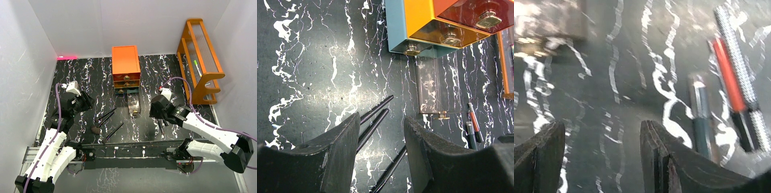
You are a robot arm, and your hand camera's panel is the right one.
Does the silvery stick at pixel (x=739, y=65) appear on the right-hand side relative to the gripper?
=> yes
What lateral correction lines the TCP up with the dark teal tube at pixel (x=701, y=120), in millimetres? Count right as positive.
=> +85
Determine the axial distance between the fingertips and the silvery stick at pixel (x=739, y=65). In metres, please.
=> 0.088
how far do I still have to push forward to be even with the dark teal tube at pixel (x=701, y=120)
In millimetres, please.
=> 63
